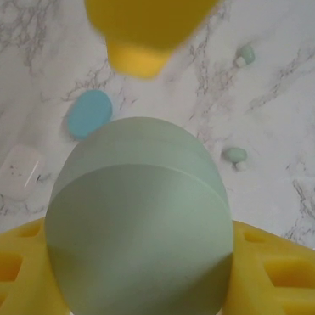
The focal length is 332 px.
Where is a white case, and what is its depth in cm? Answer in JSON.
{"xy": [19, 171], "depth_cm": 35.0}
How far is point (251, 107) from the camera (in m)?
0.369
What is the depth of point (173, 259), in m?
0.066
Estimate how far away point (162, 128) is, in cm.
7.9
